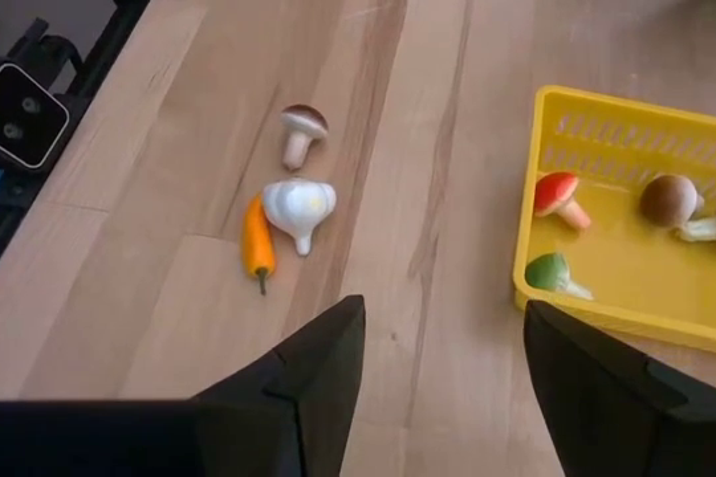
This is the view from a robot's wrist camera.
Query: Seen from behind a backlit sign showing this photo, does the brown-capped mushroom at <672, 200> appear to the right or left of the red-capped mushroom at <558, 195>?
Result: left
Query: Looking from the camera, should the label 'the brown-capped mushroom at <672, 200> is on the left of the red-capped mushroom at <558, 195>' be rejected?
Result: yes
